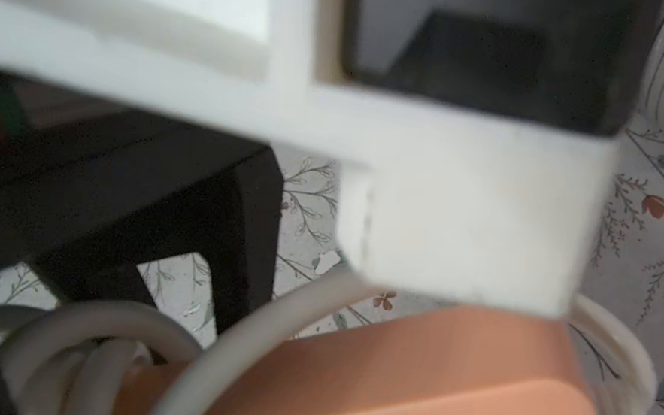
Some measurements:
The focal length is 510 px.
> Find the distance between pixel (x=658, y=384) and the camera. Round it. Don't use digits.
Twenty-three centimetres
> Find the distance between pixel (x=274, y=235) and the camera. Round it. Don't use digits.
Thirteen centimetres
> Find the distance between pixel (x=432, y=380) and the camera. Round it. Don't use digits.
Eight centimetres
